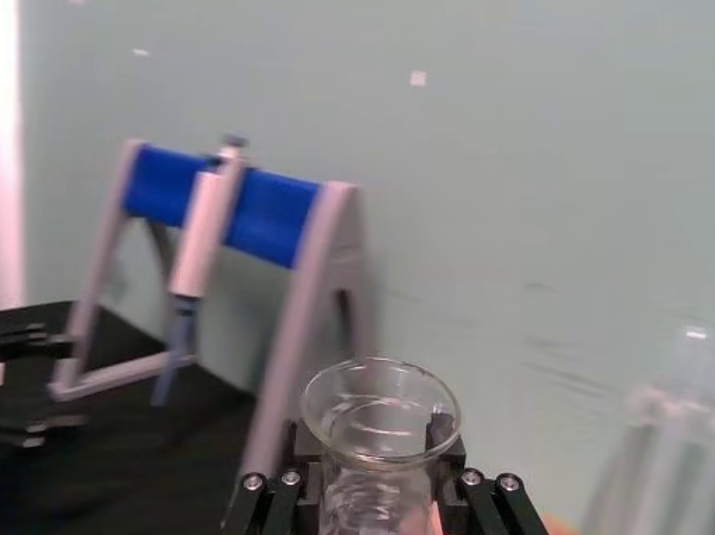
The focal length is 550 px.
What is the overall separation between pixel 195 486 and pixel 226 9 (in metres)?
0.48

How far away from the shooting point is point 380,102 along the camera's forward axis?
0.48m

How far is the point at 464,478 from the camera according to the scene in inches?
5.63

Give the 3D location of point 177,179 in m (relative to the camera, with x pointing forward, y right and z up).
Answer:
(0.513, -0.169, 0.082)

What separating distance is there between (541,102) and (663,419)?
22.2cm

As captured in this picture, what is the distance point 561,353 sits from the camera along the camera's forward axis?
15.94 inches

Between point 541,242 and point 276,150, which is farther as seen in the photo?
point 276,150

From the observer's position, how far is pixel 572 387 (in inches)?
15.86

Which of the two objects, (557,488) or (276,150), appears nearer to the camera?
(557,488)

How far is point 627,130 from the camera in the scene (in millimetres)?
358

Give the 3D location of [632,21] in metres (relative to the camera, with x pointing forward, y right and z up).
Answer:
(0.348, 0.175, 0.157)

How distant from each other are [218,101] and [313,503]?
563 mm

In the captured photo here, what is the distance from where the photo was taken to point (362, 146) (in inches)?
19.62

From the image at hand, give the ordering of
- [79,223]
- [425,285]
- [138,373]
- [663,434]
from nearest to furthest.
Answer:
1. [663,434]
2. [425,285]
3. [138,373]
4. [79,223]

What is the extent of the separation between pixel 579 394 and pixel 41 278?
0.95 meters

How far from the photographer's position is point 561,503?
418mm

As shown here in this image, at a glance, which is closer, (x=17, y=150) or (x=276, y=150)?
(x=276, y=150)

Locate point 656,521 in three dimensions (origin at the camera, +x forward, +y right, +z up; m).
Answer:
(0.374, 0.202, -0.172)

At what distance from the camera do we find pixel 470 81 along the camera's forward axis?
424 mm

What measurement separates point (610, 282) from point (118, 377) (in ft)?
1.68

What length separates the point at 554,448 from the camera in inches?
16.41

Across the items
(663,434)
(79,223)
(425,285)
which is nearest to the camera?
(663,434)

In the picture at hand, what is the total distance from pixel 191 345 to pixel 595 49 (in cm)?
55.1
